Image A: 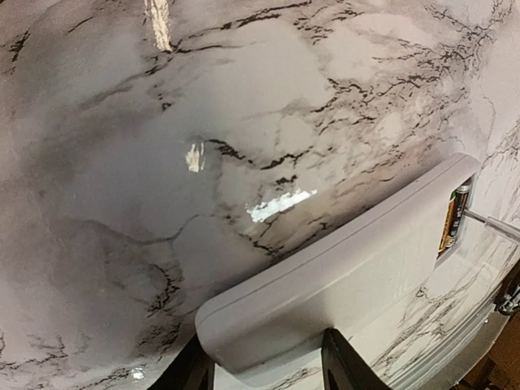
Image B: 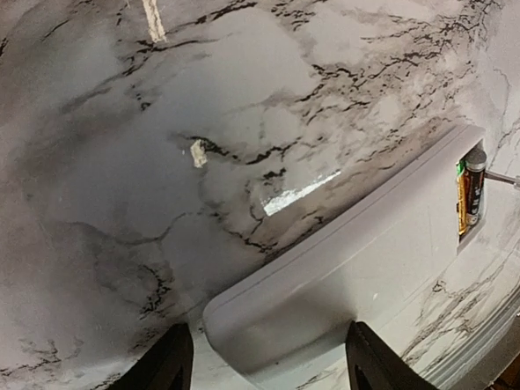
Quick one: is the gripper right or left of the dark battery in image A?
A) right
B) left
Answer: B
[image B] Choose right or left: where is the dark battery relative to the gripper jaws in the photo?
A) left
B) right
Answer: B
